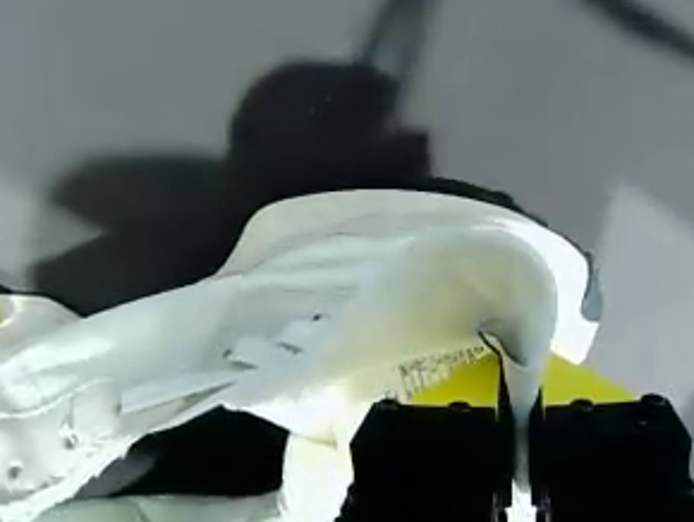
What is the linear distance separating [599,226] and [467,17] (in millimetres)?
106

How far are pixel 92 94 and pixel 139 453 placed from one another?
142mm

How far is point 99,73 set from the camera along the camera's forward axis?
0.169m

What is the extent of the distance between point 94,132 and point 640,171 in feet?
0.752

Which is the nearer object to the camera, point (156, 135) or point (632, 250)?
point (156, 135)

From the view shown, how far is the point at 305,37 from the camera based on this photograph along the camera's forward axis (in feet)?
0.560

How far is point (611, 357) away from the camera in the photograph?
219 millimetres

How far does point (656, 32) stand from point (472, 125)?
0.098 meters

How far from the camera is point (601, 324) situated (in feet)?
0.699

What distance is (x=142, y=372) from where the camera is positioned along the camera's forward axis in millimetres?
149

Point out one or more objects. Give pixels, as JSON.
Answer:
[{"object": "white tongue", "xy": [393, 276]}]

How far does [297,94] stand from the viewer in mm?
177

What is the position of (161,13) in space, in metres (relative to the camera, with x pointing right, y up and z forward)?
(-0.075, 0.084, 0.165)

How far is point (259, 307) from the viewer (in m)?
0.154

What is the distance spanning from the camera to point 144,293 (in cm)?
19.3

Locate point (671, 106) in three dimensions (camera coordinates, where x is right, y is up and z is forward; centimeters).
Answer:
(14.3, 6.8, 18.6)

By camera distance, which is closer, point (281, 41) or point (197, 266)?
point (281, 41)
